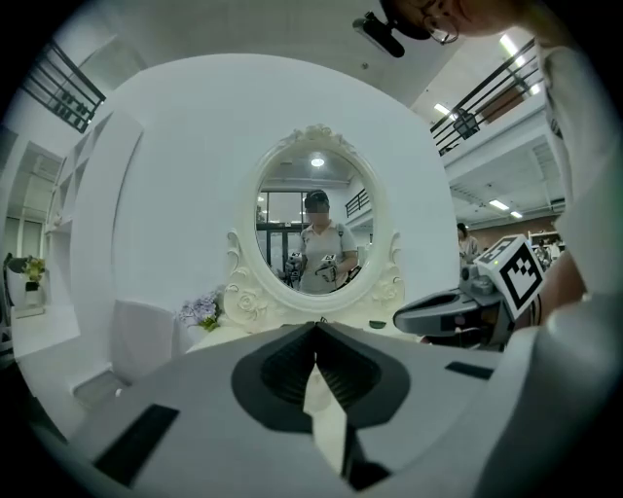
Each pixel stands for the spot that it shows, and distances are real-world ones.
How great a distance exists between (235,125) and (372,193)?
0.759 meters

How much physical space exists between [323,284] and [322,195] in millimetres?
367

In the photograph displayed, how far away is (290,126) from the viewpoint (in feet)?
1.913

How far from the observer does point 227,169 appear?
0.569 metres

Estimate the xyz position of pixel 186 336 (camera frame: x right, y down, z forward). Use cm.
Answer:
(-54.5, 39.1, 46.9)

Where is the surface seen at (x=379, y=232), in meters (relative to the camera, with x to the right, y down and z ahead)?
(0.281, -0.059, 0.572)

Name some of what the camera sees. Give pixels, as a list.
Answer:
- oval mirror (317, 223)

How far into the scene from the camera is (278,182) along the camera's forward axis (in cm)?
55.6

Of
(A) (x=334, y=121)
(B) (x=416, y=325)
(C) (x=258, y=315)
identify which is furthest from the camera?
(A) (x=334, y=121)

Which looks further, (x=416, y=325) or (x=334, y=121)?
(x=334, y=121)

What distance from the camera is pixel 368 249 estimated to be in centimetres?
58.5

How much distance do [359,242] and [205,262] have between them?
2.143 feet

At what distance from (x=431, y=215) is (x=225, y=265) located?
3.284 feet

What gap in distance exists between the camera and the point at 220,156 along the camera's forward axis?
22.29 inches

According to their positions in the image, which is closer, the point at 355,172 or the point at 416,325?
the point at 416,325

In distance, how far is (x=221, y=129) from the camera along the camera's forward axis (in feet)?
1.868

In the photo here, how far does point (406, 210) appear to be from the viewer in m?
0.594

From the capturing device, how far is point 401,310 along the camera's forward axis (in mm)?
166
